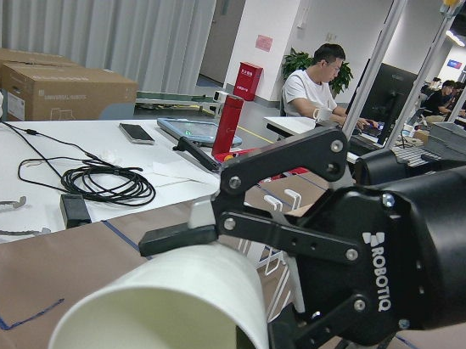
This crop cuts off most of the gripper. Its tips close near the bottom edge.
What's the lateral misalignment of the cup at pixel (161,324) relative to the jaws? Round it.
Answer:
Left 5 cm
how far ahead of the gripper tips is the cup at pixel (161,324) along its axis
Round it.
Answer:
3 cm
